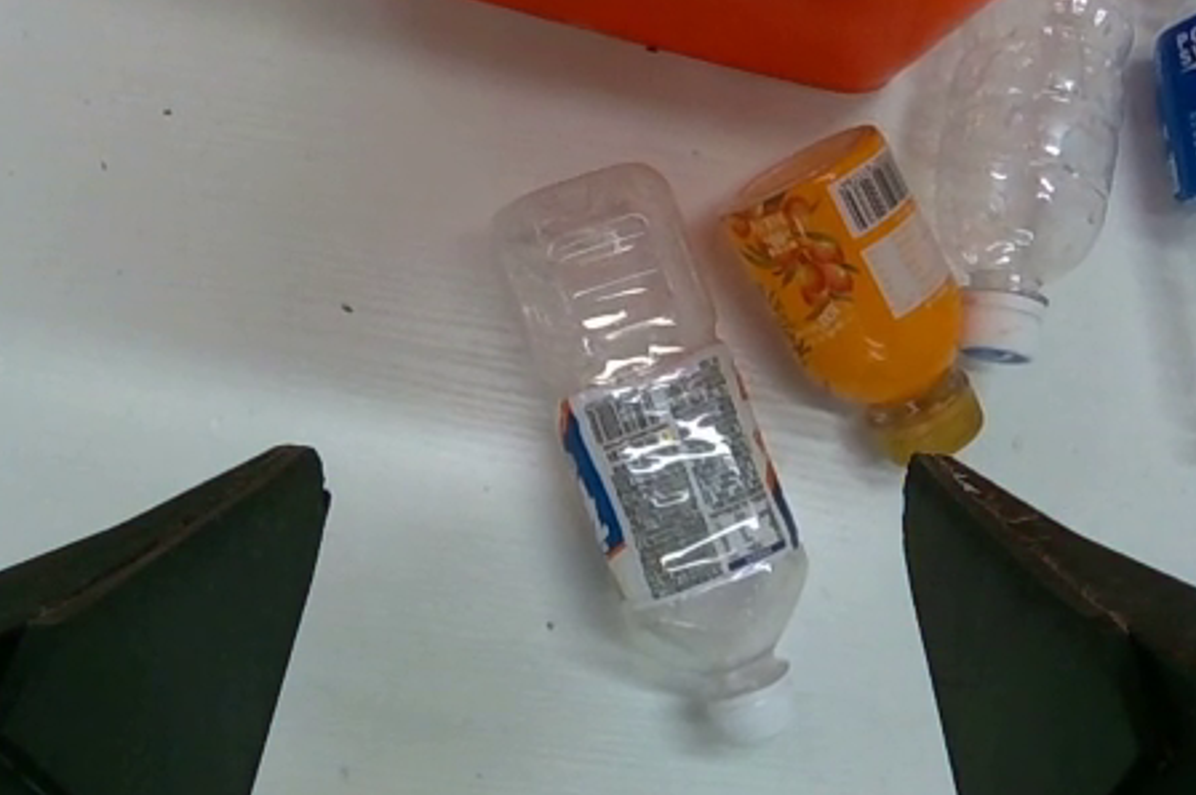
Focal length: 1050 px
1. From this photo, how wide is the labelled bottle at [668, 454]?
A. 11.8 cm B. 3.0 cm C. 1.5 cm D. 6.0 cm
D
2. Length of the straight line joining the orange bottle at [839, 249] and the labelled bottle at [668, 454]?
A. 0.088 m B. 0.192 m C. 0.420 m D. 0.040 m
A
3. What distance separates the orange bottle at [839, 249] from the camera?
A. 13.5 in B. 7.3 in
A
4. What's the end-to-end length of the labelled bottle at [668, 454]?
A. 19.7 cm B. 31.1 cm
A
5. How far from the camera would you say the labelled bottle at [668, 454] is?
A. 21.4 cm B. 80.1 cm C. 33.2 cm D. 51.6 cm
C
